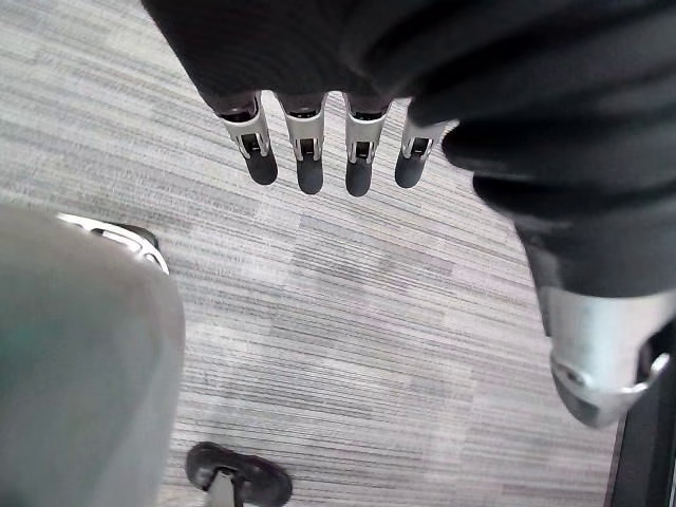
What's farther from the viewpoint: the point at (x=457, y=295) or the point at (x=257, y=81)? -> the point at (x=457, y=295)
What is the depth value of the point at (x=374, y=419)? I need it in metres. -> roughly 0.644 metres
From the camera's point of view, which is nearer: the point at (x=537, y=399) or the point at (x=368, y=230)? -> the point at (x=368, y=230)
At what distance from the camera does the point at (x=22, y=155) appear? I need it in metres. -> roughly 0.471 metres
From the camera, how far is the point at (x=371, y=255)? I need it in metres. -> roughly 0.659 metres
